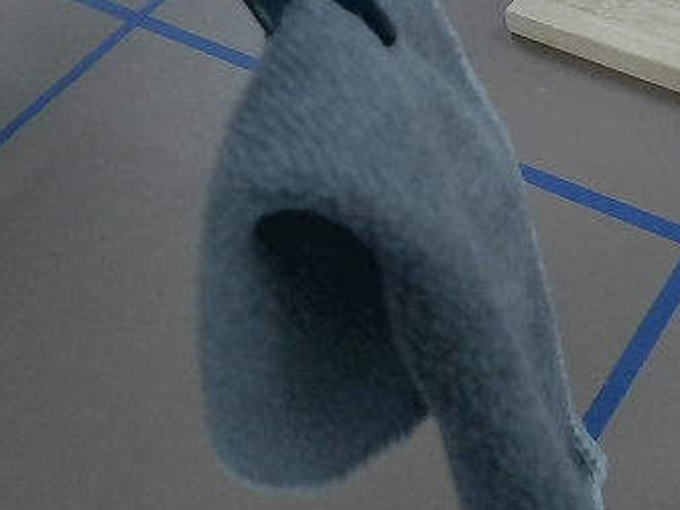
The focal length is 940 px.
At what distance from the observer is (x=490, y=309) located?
156mm

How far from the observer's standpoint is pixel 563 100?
0.501 metres

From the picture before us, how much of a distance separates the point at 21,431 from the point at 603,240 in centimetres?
29.0

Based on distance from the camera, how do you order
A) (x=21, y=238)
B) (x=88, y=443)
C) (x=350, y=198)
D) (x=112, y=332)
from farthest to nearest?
(x=21, y=238) → (x=112, y=332) → (x=88, y=443) → (x=350, y=198)

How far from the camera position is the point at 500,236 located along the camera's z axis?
0.562 feet

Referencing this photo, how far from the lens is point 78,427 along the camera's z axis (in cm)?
45.4

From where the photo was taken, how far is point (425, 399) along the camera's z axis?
0.520ft

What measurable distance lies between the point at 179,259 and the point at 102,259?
44mm

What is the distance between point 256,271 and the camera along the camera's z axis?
0.154 m

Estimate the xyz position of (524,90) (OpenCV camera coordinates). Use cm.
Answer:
(10.2, -9.1, 51.2)

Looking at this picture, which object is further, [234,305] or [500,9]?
[500,9]

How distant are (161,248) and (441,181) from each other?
1.205 feet

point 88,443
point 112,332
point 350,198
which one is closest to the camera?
point 350,198

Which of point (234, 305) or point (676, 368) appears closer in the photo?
point (234, 305)

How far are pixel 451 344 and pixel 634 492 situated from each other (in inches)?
9.94

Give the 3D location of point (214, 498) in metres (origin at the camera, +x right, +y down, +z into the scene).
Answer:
(-0.053, 0.104, 0.415)

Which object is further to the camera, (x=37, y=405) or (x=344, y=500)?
(x=37, y=405)

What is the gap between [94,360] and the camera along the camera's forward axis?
47.5cm

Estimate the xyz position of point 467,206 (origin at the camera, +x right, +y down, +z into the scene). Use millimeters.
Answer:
(22, -9, 163)

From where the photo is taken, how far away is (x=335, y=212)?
0.483 ft

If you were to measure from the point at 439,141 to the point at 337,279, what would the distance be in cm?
3.0

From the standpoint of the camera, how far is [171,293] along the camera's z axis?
488 mm
